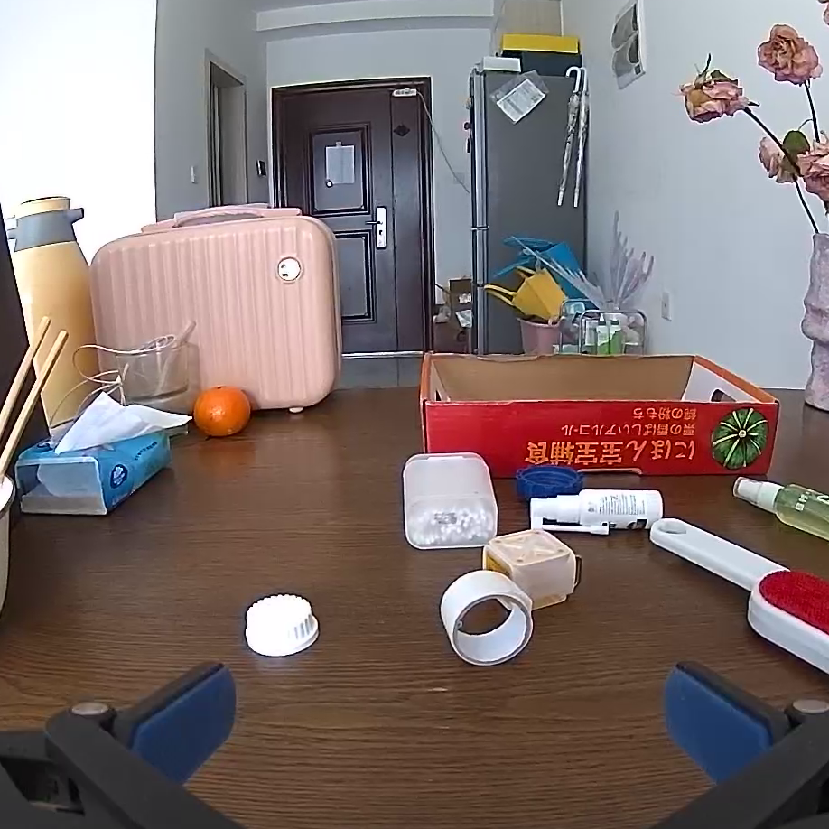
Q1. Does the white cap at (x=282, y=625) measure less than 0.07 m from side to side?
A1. Yes.

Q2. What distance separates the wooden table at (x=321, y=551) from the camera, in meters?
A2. Roughly 0.473 m.

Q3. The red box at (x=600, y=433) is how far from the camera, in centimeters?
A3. I'd estimate 58.0 cm.

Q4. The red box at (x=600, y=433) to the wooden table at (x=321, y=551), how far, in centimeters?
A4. Best guess: 26.5 cm.

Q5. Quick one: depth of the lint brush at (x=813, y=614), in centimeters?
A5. Somewhere near 32.8 cm.

